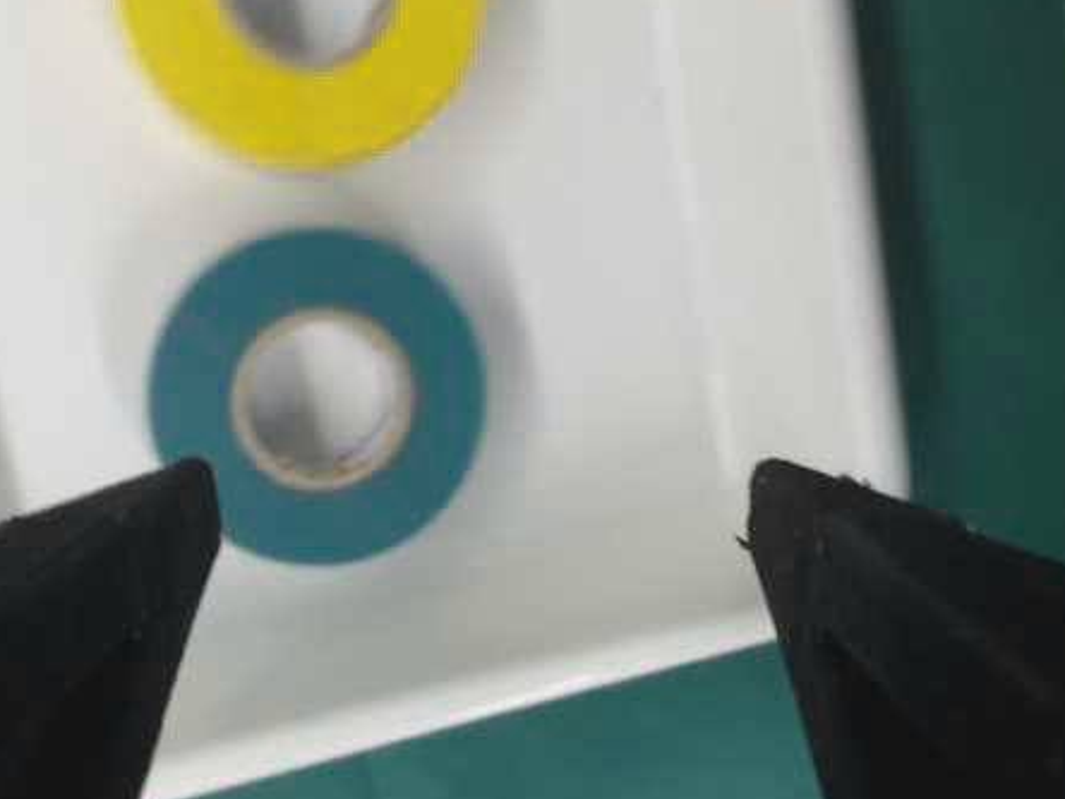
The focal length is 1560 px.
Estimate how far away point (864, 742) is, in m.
0.128
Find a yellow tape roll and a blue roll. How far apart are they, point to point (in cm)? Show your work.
Yellow tape roll: at (281, 113), depth: about 31.4 cm
Blue roll: at (289, 274), depth: about 31.9 cm
Gap in the image plane: about 3.2 cm
Depth gap = 31.9 - 31.4 = 0.5 cm
Distance = sqrt(gap in the image plane^2 + depth gap^2) = sqrt(3.2^2 + 0.5^2) = 3.2 cm
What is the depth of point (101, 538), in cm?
12.5
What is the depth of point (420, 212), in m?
0.343
